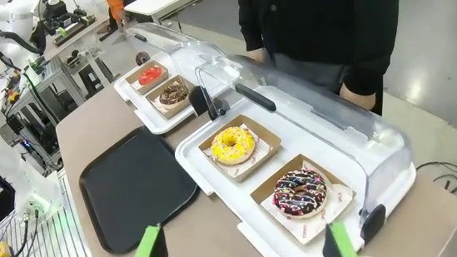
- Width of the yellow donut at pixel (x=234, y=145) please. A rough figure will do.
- Approximately 0.09 m
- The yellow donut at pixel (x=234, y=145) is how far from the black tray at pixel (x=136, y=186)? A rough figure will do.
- Approximately 0.25 m
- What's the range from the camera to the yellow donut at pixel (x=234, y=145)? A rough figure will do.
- Approximately 0.61 m
